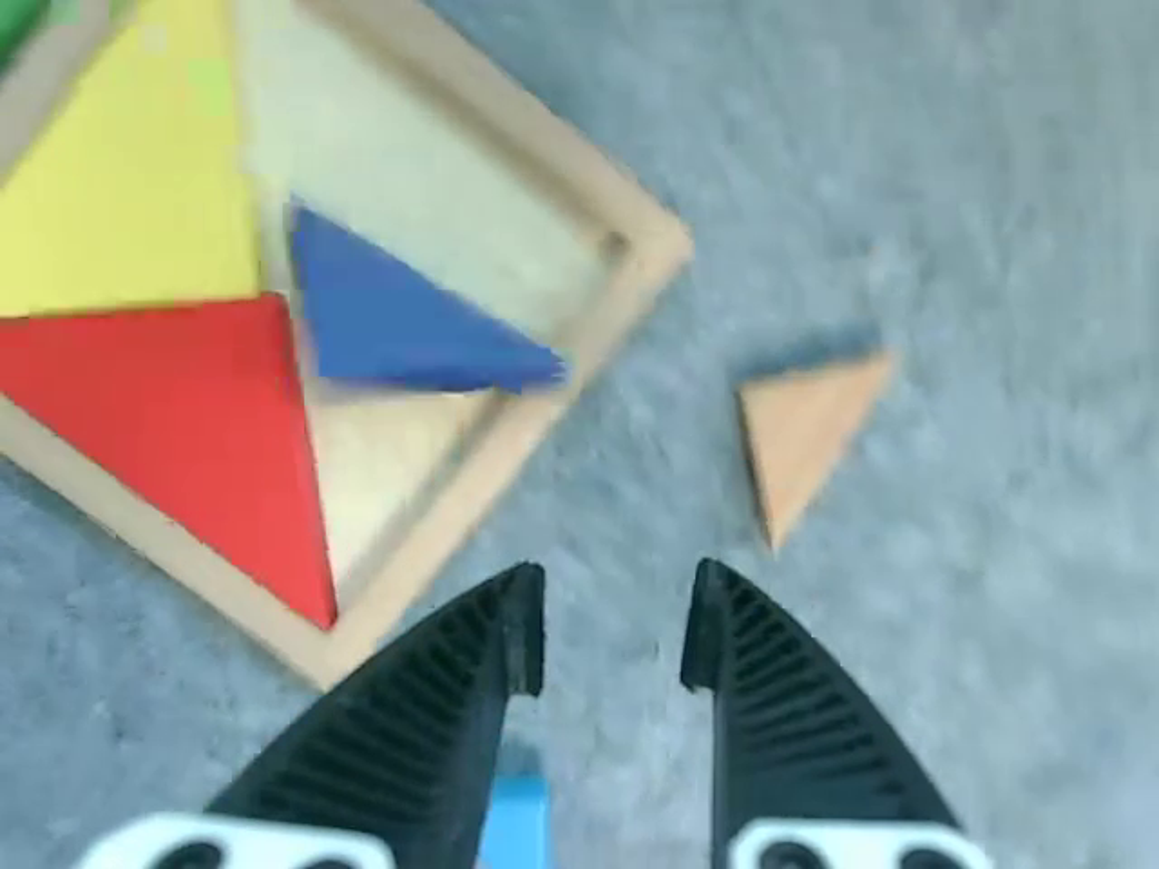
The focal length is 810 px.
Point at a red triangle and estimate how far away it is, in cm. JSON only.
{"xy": [178, 399], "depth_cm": 16.3}
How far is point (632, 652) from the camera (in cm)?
18.4
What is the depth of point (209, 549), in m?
0.17
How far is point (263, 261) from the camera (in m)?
0.17
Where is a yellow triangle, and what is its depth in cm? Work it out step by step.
Location: (127, 209)
Opposite edges: (108, 43), (130, 305)
Span in pixels = sqrt((130 - 108)^2 + (305 - 43)^2) = 263 px
Real span ≈ 5.1 cm
Distance from the camera = focal length * real span / span in pixels = 810 * 5.1 / 263 = 15.7 cm
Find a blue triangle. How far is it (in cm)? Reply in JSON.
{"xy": [460, 352], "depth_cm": 14.8}
